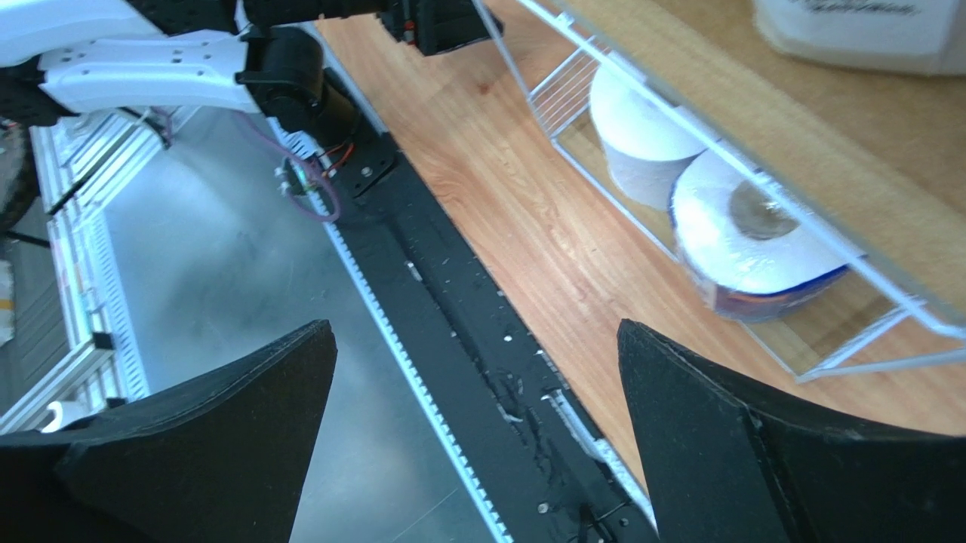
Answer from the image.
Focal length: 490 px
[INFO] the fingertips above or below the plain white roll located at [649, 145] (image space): below
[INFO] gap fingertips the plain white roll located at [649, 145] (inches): 9.5
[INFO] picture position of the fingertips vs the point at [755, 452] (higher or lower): higher
